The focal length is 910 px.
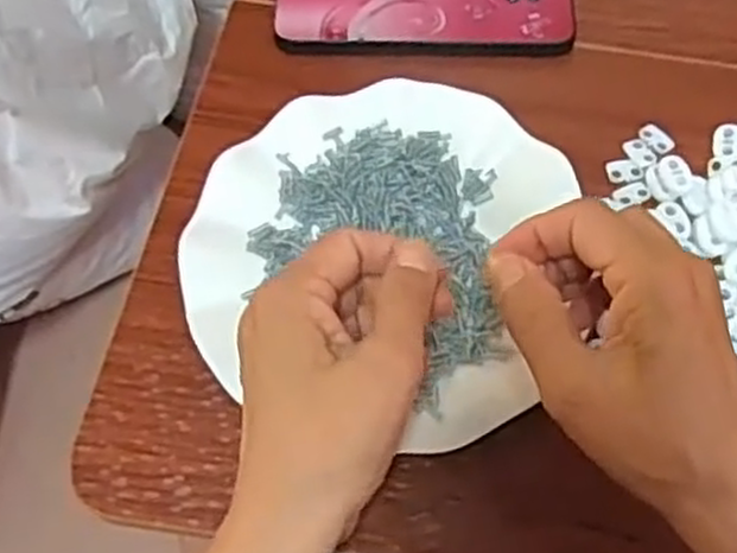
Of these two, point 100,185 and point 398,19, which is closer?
point 398,19

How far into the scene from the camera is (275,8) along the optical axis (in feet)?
1.64

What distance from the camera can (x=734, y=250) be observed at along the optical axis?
1.370ft

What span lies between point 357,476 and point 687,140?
266 mm

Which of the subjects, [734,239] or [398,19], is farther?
[398,19]

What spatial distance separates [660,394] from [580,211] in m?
0.07

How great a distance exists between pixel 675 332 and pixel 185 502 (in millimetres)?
219

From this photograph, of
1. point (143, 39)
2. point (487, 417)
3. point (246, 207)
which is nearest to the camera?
point (487, 417)

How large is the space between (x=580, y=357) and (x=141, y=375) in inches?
8.36

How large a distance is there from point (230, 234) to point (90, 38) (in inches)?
14.65

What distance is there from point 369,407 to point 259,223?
0.517 ft

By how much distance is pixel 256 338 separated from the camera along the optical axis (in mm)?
327

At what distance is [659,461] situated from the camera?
29.0 cm

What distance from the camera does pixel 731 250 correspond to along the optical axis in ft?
1.37

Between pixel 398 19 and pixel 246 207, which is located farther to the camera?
pixel 398 19

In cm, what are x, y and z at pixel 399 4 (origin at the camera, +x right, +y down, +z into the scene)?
(1.7, -15.0, 49.5)

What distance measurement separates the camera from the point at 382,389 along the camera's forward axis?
309mm

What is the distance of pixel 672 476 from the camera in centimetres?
29.0

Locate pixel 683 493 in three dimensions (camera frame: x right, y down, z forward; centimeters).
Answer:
(10.3, 7.1, 29.1)

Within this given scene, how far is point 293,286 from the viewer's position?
33.0 cm

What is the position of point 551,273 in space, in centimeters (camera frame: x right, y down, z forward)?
(7.1, -0.1, 34.5)

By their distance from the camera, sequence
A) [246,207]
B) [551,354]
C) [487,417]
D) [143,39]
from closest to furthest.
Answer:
1. [551,354]
2. [487,417]
3. [246,207]
4. [143,39]

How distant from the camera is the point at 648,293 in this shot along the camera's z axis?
0.29 meters
